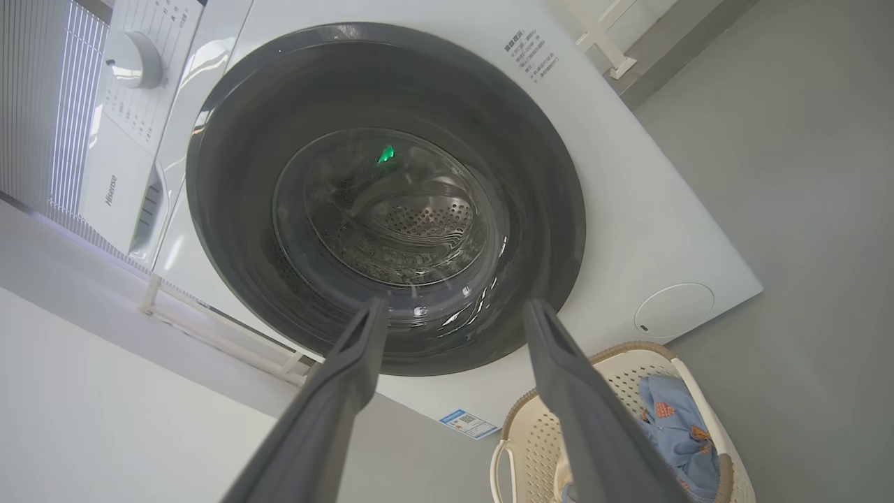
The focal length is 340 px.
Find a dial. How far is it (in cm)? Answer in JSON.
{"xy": [133, 59], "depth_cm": 31.7}
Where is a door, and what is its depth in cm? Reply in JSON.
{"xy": [231, 209], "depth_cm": 40.0}
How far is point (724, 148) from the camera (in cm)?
66.2
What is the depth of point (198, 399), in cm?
150.7
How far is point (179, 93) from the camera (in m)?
0.34
